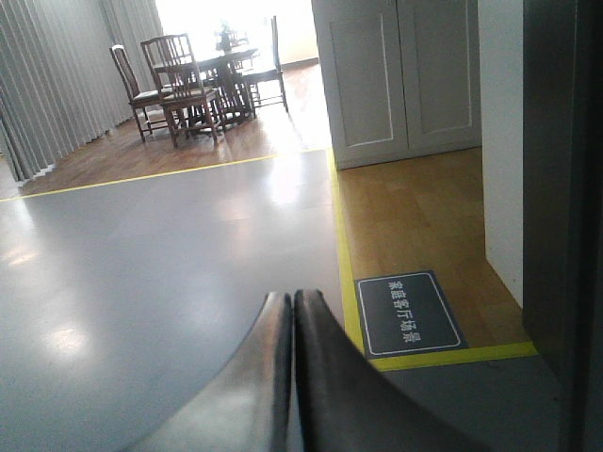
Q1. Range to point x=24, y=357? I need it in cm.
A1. around 177.1 centimeters

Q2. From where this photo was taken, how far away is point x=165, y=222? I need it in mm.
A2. around 2734 millimeters

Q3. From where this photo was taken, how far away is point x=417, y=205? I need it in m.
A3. around 2.267 meters

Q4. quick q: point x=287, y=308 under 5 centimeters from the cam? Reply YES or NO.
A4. NO

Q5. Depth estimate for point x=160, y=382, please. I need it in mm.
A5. around 1489 millimeters

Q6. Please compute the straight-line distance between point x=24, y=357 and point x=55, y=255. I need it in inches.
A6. around 37.2 inches

